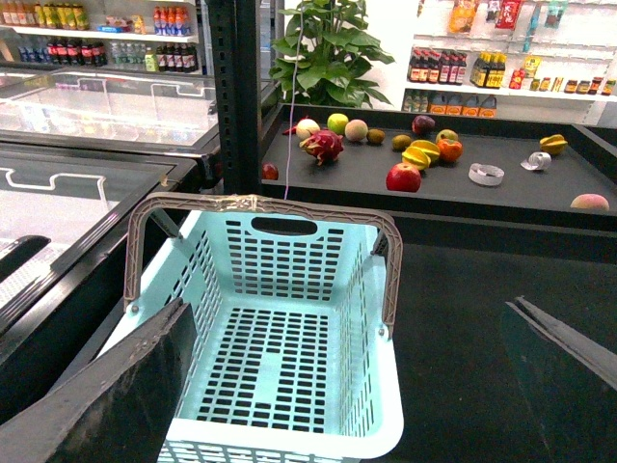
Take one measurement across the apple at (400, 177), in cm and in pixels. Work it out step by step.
True size ~ 9.3 cm
Endpoints: (387, 177), (420, 177)
Size in the image = 420 - 387 = 33 px
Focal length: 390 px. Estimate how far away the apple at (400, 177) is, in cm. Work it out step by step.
Depth = focal length * true size / size in the image = 390 * 9.3 / 33 = 109.9 cm
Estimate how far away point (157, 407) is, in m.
0.083
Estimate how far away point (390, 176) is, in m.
1.095
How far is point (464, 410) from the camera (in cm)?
54.7
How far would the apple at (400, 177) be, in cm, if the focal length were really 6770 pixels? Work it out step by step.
Depth = focal length * true size / size in the image = 6770 * 9.3 / 33 = 1907.9 cm
